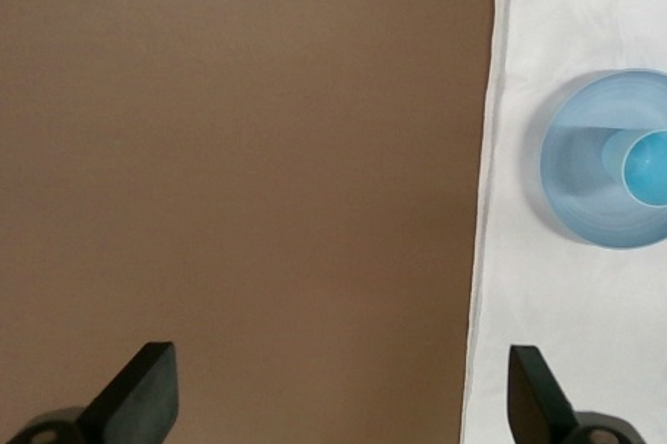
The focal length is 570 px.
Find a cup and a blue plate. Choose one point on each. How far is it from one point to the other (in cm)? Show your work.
Cup: pixel (656, 165), depth ~ 57.5 cm
Blue plate: pixel (640, 99), depth ~ 60.7 cm
Gap across the image ~ 7.1 cm
Depth gap = 60.7 - 57.5 = 3.2 cm
Distance = sqrt(gap across the image**2 + depth gap**2) = sqrt(7.1**2 + 3.2**2) = 7.8 cm
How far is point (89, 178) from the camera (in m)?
0.645
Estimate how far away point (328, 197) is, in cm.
64.3
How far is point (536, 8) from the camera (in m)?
0.596
